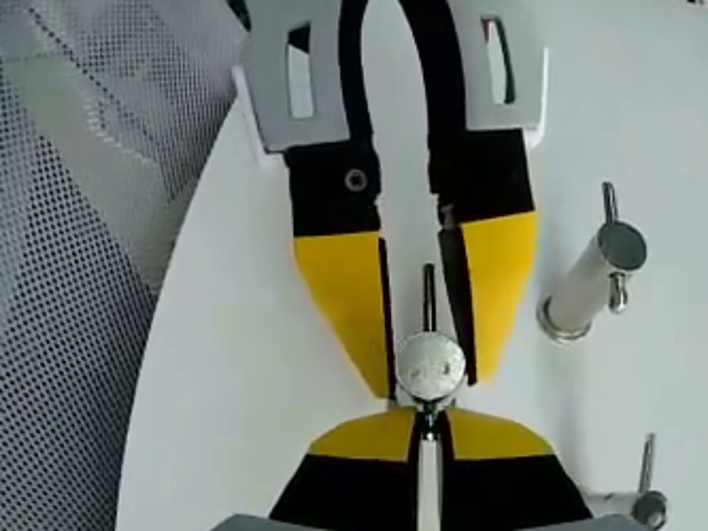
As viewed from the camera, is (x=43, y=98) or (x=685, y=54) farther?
(x=685, y=54)

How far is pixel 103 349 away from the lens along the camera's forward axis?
21.6 centimetres

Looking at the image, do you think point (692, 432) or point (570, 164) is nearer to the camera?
point (692, 432)

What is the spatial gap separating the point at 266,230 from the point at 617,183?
191mm

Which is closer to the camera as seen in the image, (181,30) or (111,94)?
(111,94)

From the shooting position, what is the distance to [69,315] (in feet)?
0.657

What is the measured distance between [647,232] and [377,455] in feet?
0.638

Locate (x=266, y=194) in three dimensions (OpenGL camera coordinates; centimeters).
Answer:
(-4.6, 3.7, -23.2)

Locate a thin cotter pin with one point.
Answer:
(426, 298)

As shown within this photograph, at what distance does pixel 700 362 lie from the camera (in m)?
0.165

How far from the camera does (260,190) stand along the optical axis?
0.769 ft

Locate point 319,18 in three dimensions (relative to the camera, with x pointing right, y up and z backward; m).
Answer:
(-0.010, 0.062, -0.102)

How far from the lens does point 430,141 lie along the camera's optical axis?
0.383ft

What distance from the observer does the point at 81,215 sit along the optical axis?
21.0 cm

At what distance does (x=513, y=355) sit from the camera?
181mm

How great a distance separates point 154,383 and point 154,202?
11.2cm

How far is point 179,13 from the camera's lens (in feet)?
0.804

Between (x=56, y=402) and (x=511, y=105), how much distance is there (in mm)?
236
